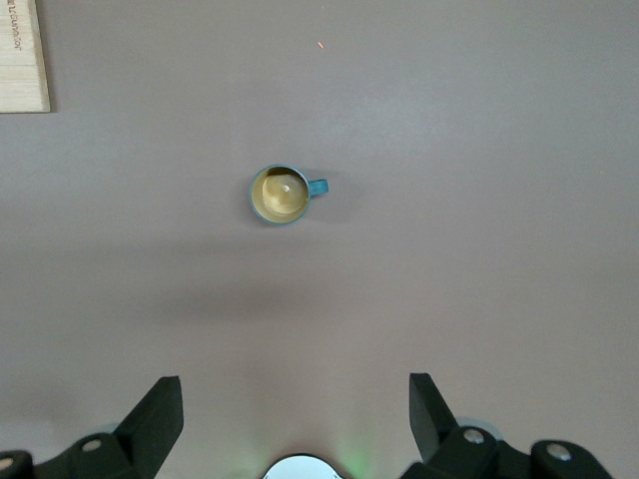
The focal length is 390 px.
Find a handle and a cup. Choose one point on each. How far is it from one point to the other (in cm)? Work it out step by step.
Handle: pixel (318, 187), depth ≈ 56.6 cm
Cup: pixel (281, 194), depth ≈ 60.8 cm
Difference in the image plane ≈ 5.9 cm
Depth difference = 60.8 - 56.6 = 4.2 cm
Straight-line distance = √(difference in the image plane² + depth difference²) = √(5.9² + 4.2²) = 7.2 cm
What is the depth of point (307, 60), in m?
0.57
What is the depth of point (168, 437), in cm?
13.7
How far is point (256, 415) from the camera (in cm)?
68.1
